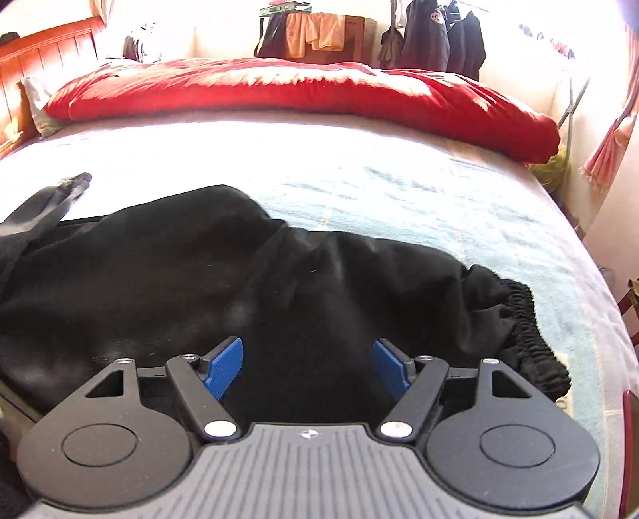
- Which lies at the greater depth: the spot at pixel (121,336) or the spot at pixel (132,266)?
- The spot at pixel (132,266).
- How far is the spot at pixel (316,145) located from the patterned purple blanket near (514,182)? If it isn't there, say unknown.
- unknown
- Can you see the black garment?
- Yes.
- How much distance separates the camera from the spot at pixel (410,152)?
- 492 millimetres.
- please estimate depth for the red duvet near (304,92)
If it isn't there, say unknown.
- 601 millimetres.
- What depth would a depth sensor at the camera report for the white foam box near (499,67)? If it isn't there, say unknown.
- unknown
